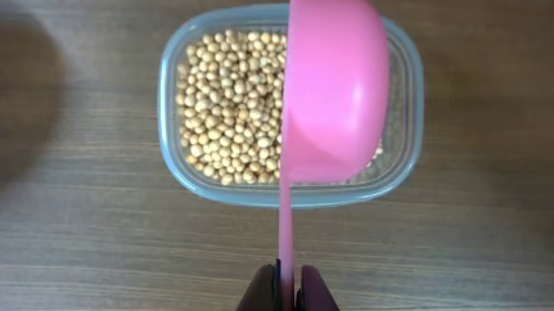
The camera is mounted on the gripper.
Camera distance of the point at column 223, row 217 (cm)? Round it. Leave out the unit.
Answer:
33
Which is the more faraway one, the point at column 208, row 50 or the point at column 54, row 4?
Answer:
point at column 54, row 4
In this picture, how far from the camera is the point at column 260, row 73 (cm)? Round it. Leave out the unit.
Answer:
26
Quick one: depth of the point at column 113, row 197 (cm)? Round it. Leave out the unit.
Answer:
32
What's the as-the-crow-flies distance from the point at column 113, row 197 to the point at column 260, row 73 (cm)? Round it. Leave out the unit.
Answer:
15
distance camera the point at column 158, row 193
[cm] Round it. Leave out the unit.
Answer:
32
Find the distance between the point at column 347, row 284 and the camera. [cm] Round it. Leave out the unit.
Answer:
33
